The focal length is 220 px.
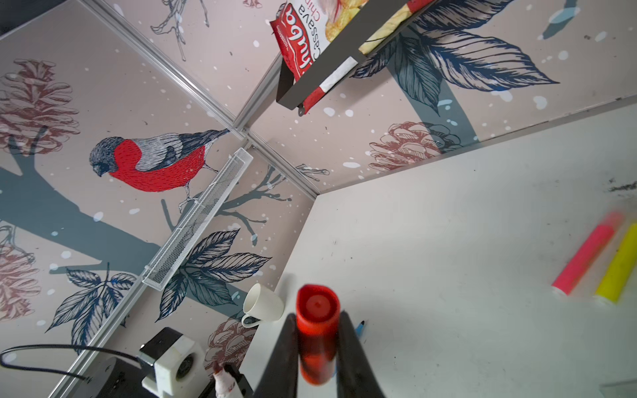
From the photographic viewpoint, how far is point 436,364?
0.333 m

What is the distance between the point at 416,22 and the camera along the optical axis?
41.3 cm

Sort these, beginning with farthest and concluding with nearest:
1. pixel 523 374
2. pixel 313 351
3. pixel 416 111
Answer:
pixel 416 111
pixel 523 374
pixel 313 351

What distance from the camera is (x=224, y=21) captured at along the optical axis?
56.0 centimetres

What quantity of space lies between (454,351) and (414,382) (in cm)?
7.6

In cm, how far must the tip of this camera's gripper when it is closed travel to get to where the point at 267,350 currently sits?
66.6

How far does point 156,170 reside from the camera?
697 mm

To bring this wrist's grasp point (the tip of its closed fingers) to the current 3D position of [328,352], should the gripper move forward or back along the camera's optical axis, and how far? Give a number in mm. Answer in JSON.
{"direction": "back", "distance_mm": 21}

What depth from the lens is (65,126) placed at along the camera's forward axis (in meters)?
0.592

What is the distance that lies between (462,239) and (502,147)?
202 mm

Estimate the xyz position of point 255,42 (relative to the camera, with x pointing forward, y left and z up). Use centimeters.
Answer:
(57.0, 15.5, 36.7)

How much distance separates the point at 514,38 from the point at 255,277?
892 millimetres

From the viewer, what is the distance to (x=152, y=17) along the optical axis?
639mm

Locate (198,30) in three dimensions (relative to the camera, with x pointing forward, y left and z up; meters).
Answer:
(0.611, 0.325, 0.426)

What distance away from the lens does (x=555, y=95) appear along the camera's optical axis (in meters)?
0.403

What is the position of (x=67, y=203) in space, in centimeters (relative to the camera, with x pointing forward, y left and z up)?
(57.4, 64.2, -1.6)

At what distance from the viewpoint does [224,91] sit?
0.750 metres

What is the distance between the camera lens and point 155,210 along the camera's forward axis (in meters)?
0.682

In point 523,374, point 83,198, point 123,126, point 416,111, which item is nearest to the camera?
point 523,374

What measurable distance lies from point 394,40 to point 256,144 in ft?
1.931

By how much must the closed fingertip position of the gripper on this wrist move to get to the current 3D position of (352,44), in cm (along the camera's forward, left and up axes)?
(22.8, -5.1, 25.6)

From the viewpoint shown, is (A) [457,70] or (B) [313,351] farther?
(A) [457,70]

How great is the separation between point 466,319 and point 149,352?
0.402 meters

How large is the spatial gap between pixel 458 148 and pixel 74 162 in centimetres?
99.9

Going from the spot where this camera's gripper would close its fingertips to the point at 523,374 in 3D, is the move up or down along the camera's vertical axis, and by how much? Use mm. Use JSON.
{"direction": "down", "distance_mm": 148}

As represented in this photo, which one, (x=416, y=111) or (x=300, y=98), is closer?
(x=300, y=98)
